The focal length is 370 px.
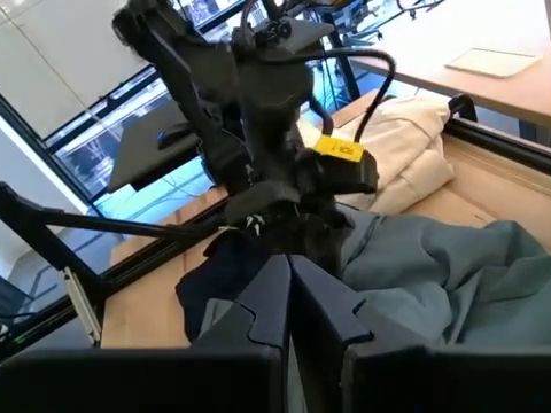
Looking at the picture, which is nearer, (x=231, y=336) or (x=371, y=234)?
(x=231, y=336)

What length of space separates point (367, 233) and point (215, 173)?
0.310 metres

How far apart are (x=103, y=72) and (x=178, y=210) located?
2.252 metres

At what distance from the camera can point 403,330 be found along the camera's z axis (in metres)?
0.064

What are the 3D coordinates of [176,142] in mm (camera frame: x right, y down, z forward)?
(-294, -188, 1084)

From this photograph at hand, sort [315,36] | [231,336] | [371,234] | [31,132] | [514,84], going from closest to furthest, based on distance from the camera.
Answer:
[231,336], [371,234], [514,84], [315,36], [31,132]

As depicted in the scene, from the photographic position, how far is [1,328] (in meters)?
0.745

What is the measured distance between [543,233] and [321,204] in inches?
11.16

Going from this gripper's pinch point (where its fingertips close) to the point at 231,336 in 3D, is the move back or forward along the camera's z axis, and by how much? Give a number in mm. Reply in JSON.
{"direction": "back", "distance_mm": 49}

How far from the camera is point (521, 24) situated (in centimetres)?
86.4

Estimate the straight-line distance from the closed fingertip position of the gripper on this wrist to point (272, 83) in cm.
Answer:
22.9

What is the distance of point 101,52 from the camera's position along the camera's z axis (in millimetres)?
2593

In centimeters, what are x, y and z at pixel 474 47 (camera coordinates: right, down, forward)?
(45.9, -36.8, 87.9)

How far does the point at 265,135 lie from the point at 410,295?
0.743ft

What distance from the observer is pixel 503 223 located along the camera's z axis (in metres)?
0.433

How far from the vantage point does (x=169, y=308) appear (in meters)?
0.643

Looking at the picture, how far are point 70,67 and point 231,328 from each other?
3.056m

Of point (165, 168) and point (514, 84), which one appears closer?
point (514, 84)

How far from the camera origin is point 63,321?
75.5 cm

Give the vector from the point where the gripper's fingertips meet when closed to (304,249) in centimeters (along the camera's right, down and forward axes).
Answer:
(2.0, 1.8, 20.8)

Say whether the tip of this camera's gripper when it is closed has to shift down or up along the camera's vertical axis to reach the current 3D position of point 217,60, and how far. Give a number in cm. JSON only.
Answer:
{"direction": "up", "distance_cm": 18.2}

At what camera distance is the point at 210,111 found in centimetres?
38.6

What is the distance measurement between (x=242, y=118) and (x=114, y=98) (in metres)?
2.783

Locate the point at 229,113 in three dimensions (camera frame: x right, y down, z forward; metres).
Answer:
(-0.047, -0.095, 0.376)

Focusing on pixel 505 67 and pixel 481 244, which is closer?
pixel 481 244

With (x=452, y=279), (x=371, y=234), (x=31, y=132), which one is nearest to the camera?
(x=452, y=279)

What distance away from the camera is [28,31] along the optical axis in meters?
2.384
